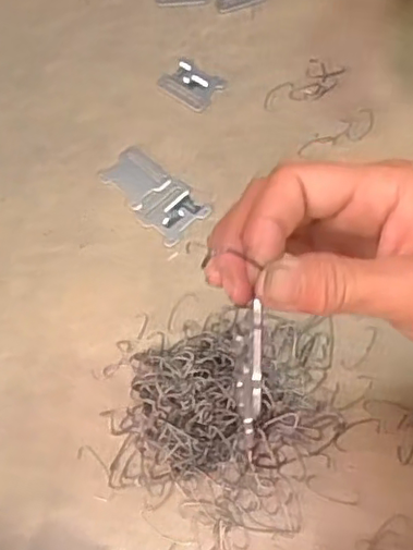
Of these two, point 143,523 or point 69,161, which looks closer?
point 143,523

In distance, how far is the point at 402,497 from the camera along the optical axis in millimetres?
449

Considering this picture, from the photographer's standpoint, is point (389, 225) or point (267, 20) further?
point (267, 20)

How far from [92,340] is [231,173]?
185 mm

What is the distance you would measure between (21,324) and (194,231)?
154mm

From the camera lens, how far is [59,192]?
54.9cm

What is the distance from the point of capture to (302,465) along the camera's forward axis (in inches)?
18.03

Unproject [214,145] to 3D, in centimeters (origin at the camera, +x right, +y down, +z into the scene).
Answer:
(0.7, -11.3, 57.2)

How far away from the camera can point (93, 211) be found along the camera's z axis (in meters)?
0.54

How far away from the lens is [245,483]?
0.45 m

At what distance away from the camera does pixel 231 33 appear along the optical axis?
0.63m

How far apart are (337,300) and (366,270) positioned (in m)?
0.01

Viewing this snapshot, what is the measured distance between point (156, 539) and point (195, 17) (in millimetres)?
470

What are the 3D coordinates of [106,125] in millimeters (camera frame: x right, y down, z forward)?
(-88, -132, 577)

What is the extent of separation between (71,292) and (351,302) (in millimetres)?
333

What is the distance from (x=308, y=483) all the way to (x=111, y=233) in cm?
24.2

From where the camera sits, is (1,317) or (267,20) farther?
(267,20)

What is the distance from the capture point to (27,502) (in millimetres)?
442

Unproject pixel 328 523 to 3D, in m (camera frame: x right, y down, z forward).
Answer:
(0.082, 0.166, 0.443)

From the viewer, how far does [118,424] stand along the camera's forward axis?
465 mm

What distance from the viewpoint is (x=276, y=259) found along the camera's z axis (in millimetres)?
213

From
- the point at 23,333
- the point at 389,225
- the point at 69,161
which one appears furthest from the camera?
the point at 69,161

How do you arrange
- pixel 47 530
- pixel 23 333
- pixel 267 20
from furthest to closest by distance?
pixel 267 20 → pixel 23 333 → pixel 47 530
